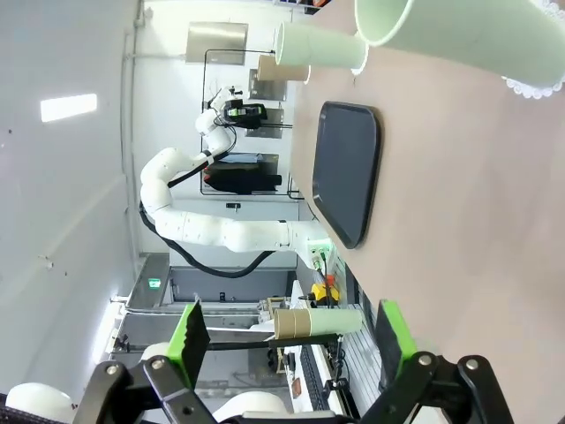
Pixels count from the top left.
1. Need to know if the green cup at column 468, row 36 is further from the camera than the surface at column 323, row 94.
No.
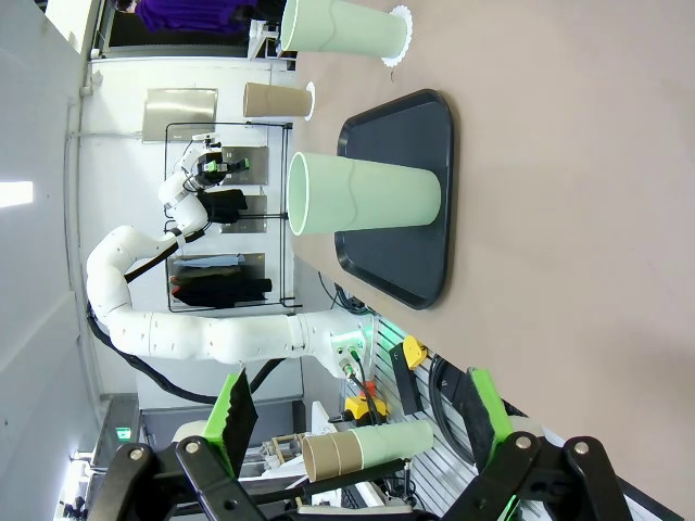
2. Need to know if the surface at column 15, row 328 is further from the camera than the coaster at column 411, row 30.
Yes.
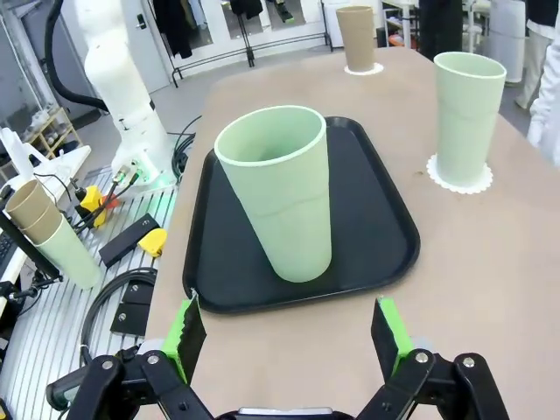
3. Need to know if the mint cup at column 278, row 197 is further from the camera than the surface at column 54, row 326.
No.
